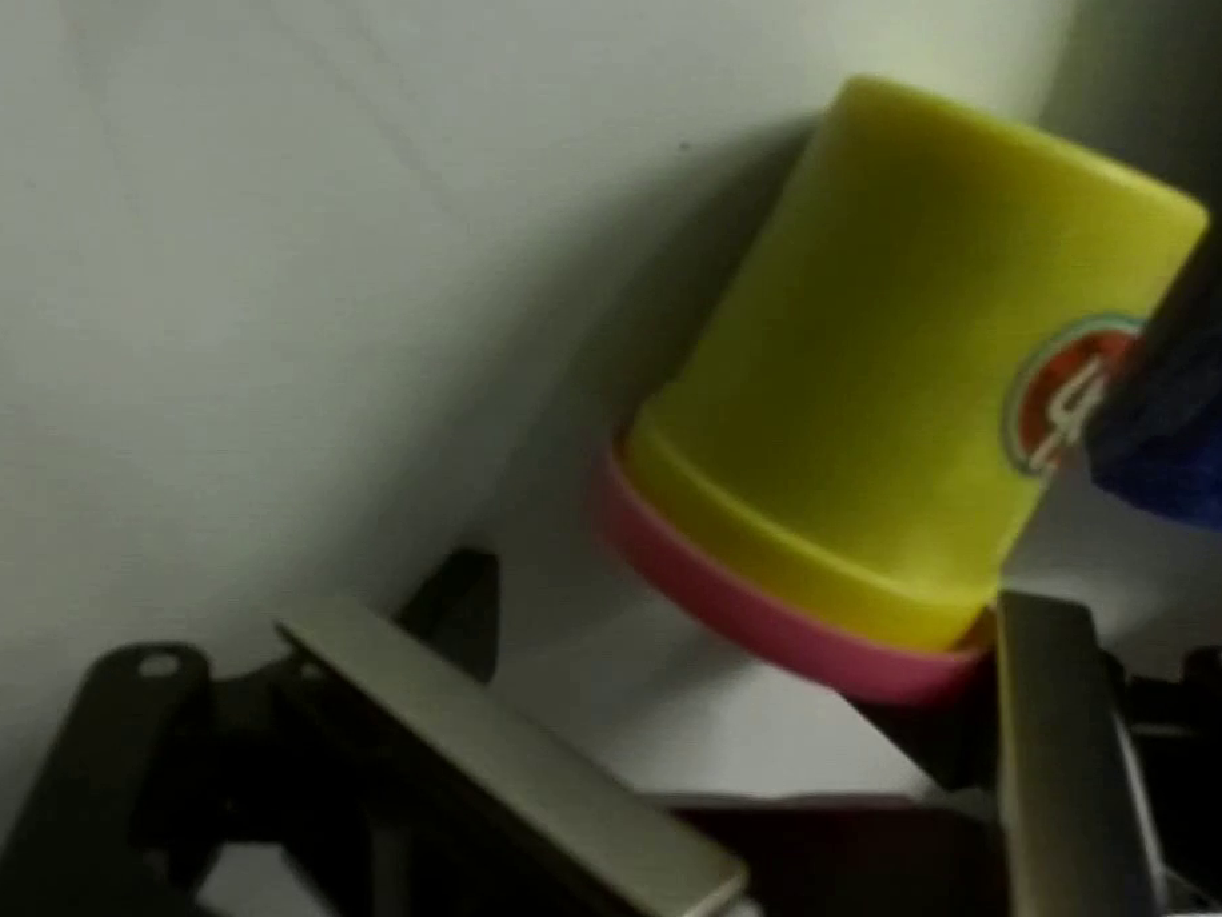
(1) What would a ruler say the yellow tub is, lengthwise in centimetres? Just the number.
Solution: 5.8
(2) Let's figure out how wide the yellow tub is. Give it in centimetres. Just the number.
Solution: 3.9
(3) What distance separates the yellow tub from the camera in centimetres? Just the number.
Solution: 10.0
